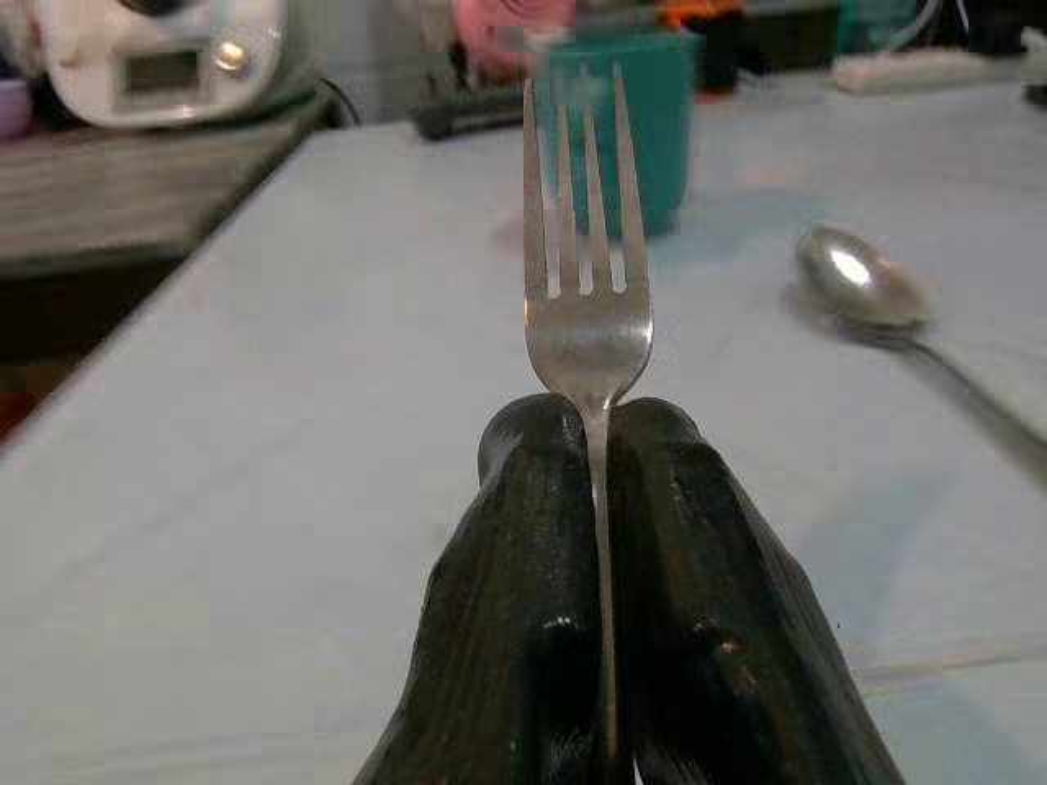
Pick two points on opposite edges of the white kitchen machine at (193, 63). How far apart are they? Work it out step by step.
Actual span ≈ 31.0 cm
Endpoints: (46, 63), (311, 63)
Apparent span = 311 - 46 = 265 px
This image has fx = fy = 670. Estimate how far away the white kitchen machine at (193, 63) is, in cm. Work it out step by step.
Distance = focal length · actual span / apparent span = 670 · 31.0 / 265 = 78.4 cm
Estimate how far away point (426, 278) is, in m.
0.344
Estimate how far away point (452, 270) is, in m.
0.348
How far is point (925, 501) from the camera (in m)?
0.173
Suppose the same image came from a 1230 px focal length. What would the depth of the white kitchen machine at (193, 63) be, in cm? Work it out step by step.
Distance = focal length · actual span / apparent span = 1230 · 31.0 / 265 = 143.9 cm
